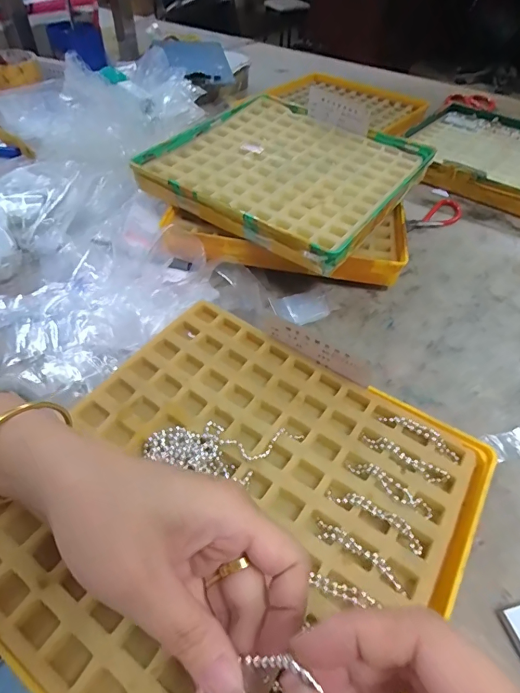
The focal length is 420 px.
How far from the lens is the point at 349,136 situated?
1.826ft

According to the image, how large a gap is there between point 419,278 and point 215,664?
440 mm

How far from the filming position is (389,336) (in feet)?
1.394

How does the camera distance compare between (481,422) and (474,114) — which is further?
(474,114)

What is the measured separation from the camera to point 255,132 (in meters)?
0.552

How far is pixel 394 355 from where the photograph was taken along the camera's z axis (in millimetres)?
408

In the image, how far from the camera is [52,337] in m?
0.385

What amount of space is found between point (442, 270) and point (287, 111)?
31.5cm

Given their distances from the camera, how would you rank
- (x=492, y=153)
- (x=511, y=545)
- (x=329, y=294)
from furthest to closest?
(x=492, y=153), (x=329, y=294), (x=511, y=545)

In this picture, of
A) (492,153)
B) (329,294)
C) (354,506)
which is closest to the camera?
(354,506)

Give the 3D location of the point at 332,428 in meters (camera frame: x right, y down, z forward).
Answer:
(0.053, 0.061, 0.305)

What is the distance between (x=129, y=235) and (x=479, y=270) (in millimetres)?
426

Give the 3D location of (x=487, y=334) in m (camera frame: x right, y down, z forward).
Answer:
(0.236, -0.013, 0.431)

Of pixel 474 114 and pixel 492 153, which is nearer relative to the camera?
pixel 492 153

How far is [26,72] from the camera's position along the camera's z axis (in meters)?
0.658

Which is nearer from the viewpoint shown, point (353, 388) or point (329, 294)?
point (353, 388)

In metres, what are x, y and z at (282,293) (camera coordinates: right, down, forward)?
(0.025, -0.060, 0.465)

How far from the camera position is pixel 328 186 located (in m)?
0.481

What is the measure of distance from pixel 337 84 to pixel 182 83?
357 mm

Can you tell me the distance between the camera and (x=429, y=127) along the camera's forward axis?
72.8cm

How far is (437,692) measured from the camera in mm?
112

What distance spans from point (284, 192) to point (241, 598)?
0.403m

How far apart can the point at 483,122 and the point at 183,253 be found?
0.636 meters
